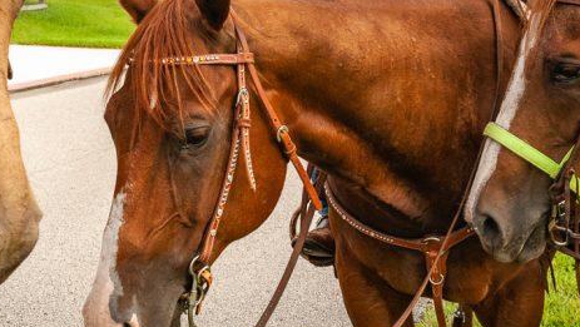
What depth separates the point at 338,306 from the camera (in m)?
5.55

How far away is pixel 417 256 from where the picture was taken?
3.03 metres

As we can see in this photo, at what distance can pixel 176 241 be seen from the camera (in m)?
2.38

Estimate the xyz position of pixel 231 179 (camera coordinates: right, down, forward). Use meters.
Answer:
(-0.17, 0.05, 2.41)

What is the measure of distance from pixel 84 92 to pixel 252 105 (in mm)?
11436

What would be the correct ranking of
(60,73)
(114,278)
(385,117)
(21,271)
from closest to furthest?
1. (114,278)
2. (385,117)
3. (21,271)
4. (60,73)

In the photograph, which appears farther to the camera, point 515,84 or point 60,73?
point 60,73

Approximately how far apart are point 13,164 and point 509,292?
193cm

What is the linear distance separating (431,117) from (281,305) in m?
2.99

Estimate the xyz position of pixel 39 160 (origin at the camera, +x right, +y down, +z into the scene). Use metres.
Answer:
(-2.68, -0.03, 8.69)

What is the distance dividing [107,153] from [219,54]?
7145 mm

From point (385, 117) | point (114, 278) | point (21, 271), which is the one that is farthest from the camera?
point (21, 271)

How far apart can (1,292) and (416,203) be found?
11.8ft

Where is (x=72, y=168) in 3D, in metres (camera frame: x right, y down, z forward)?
(-2.28, 0.05, 8.50)

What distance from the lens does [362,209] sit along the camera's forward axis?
3.08m

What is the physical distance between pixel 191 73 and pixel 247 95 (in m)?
0.18

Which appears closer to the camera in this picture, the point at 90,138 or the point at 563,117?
the point at 563,117

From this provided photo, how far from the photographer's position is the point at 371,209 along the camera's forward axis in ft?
10.00

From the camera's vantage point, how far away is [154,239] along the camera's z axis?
2.34 metres

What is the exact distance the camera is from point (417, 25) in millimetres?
2829

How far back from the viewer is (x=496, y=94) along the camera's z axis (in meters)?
2.87

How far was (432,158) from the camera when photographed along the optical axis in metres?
2.89

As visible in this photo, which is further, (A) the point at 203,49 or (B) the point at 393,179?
(B) the point at 393,179
